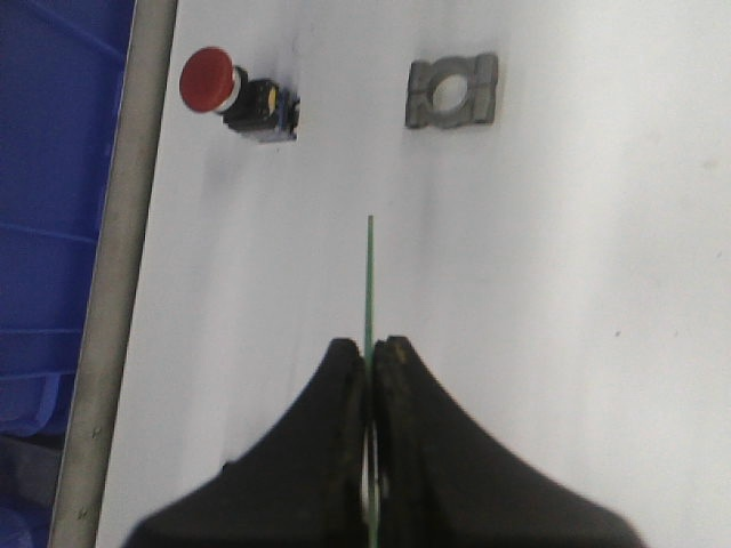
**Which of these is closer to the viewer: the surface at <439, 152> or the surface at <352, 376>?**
The surface at <352, 376>.

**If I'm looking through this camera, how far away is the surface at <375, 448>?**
11.1 cm.

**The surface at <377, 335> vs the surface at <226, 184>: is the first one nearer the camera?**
Yes.

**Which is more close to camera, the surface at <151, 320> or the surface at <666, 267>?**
The surface at <666, 267>.

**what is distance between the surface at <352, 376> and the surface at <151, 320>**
35.8 cm.

